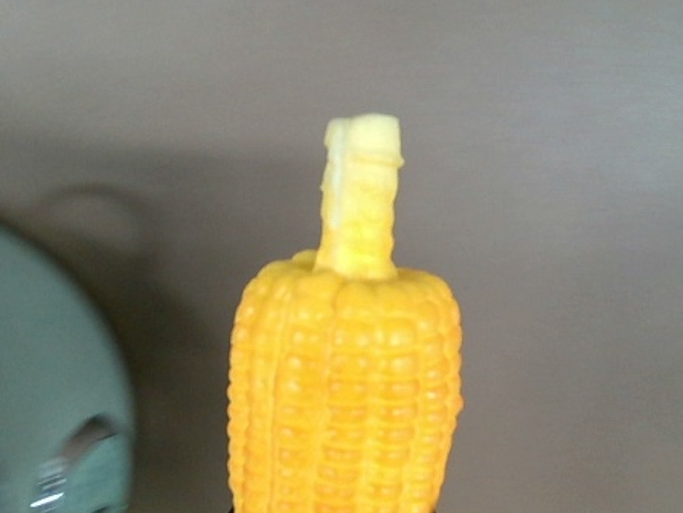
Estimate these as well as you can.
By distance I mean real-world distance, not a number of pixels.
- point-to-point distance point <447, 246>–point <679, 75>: 15.0 cm
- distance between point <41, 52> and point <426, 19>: 21.0 cm
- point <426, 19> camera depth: 31.1 cm
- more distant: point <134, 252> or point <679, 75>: point <134, 252>
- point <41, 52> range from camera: 33.7 cm
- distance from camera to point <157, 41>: 32.9 cm
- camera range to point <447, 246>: 33.2 cm
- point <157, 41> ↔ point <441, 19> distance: 15.2 cm
